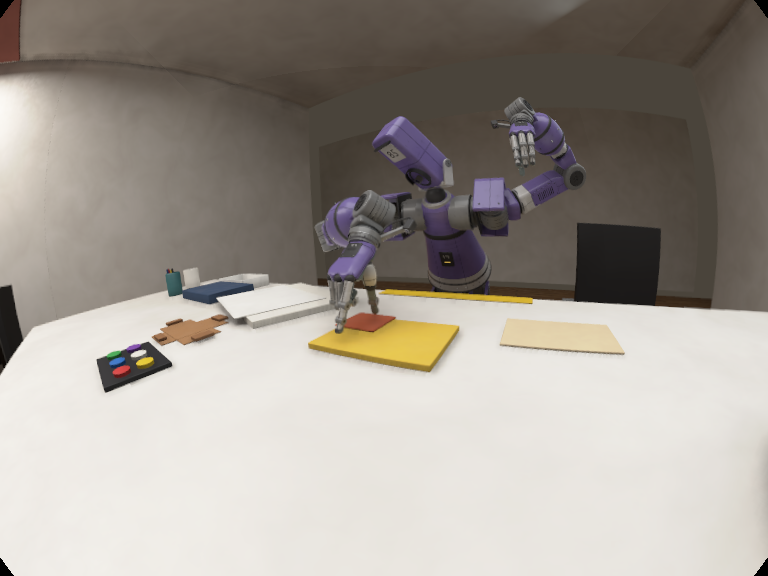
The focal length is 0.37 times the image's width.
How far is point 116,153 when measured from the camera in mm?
1547

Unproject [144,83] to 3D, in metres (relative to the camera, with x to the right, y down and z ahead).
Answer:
(-2.408, -2.056, 1.557)

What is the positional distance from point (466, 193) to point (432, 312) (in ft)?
14.577

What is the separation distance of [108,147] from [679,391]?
11.320 ft

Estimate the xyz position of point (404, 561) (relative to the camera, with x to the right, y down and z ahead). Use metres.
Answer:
(0.013, 0.170, 0.117)

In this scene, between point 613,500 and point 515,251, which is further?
point 515,251

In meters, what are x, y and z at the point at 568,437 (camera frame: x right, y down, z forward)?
(0.176, 0.143, 0.203)

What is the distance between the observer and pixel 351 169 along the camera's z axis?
18.191ft

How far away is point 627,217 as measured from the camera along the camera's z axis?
324.2cm

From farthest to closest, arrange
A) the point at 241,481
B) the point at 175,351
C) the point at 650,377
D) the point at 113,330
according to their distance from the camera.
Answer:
the point at 113,330
the point at 175,351
the point at 650,377
the point at 241,481

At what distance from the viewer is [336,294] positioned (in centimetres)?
47.8

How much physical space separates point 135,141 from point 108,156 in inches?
12.57

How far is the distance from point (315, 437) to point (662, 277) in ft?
17.941

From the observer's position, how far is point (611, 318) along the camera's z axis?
1.581 ft

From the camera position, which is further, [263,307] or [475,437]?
[263,307]

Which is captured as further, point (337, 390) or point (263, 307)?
point (263, 307)

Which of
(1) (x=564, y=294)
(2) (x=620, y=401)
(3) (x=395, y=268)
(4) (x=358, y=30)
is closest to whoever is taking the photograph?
(2) (x=620, y=401)

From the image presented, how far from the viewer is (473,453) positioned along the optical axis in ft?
0.696

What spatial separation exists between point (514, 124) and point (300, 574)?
2.816 feet

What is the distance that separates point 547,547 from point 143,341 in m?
0.779

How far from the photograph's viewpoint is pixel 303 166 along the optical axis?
3.777m

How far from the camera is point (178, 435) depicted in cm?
22.3

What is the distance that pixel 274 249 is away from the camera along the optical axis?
3472 mm
